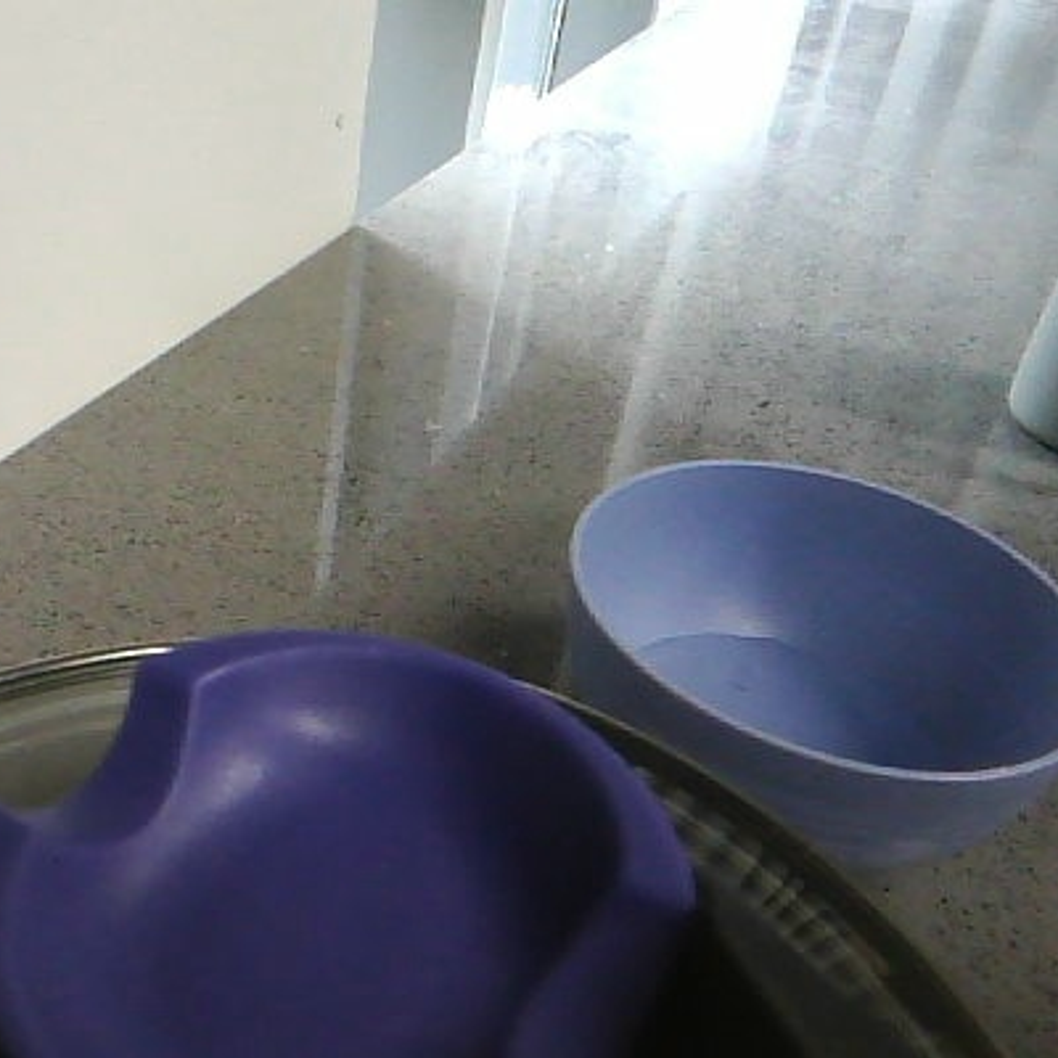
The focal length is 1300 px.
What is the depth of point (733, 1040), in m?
0.09
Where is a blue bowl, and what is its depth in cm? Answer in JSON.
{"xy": [805, 628], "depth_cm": 43.5}
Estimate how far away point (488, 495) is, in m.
0.53
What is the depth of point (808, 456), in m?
0.58
